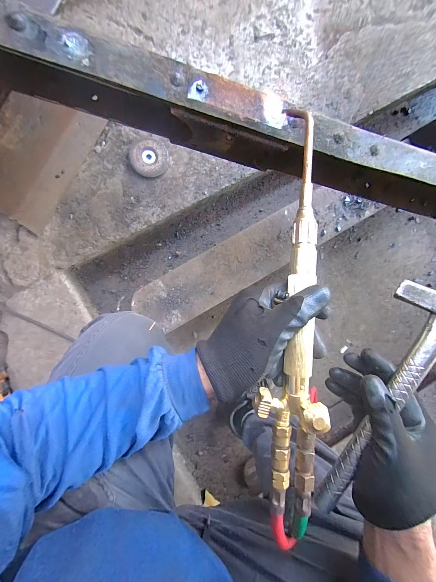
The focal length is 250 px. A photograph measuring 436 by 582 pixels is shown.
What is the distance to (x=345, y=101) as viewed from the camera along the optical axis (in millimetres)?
653

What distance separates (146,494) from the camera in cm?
33.6

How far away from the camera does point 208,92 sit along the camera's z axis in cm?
31.0

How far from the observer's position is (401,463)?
0.235 m

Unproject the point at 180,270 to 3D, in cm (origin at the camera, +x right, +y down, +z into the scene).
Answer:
(-9.1, -5.0, 61.0)

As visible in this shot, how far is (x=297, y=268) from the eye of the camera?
10.22 inches

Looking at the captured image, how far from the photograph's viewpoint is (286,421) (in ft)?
0.812

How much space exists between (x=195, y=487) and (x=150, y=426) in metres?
0.730

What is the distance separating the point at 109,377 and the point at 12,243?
21.34 inches

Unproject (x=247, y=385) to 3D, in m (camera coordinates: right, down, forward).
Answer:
(0.027, 0.087, 0.230)

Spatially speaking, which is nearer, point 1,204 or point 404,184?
point 404,184

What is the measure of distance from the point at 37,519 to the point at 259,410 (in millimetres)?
291

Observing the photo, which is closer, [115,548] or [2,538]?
[2,538]

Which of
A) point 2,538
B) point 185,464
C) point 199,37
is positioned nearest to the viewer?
point 2,538

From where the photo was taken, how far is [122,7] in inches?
23.11

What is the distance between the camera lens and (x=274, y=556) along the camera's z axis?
1.105 feet

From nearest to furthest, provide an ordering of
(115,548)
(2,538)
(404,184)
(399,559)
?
(2,538) < (115,548) < (399,559) < (404,184)

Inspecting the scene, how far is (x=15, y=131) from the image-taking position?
1.507ft

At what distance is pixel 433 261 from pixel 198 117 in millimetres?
945

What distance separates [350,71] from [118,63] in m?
0.660

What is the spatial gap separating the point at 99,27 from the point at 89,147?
279mm

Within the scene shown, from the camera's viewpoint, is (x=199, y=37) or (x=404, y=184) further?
(x=199, y=37)

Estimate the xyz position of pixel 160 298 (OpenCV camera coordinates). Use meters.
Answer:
(-0.138, 0.017, 0.604)
